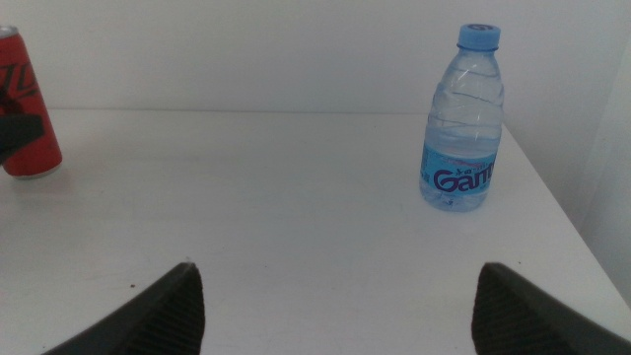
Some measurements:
Query: how far left-right is the bottle located at <463, 129> relative to the hand
Use millimeters. Answer in a sentence.
Result: To line the gripper up with the bottle located at <463, 129>, it needs to move 123 millimeters right.
Query: The bottle located at <463, 129>: still ahead of the fingertips after they advance 100 millimeters in the direction they face? Answer yes or no.
Result: Yes
